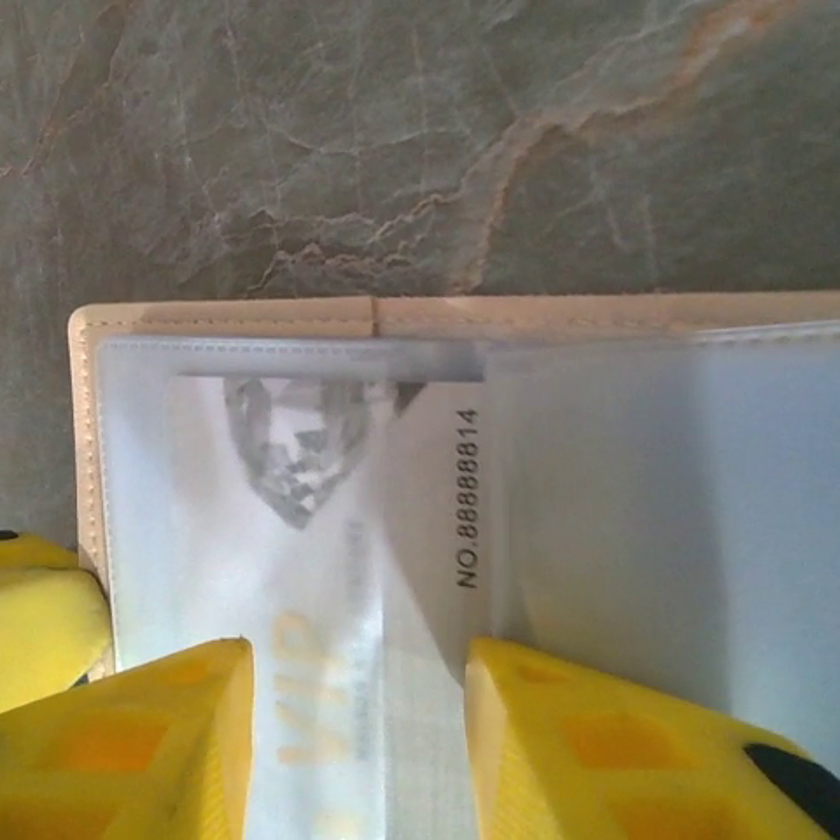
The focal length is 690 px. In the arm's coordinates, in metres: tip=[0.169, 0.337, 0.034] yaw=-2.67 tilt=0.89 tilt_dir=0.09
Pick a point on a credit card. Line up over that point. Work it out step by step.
Credit card: at (321, 508)
Going straight down, the gripper lands at: (396, 656)
Error right in the image ≈ -0.011 m
Error up in the image ≈ 0.019 m
Image right, in the arm's axes = (cos(yaw), sin(yaw)) = (cos(-2.67), sin(-2.67)) = (-0.891, -0.454)
Image up, in the arm's axes = (-sin(yaw), cos(yaw)) = (0.454, -0.891)
Move = error right × image right + error up × image up = -0.011 × (-0.891, -0.454) + 0.019 × (0.454, -0.891) = (0.018, -0.012) m
New position = tip + move = (0.169, 0.337) + (0.018, -0.012) = (0.187, 0.325) m
Distance to move = √(0.018² + (-0.012)²) = 0.022 m
Already lined up (within 0.02 m)? 0.022 ≥ 0.02, so no
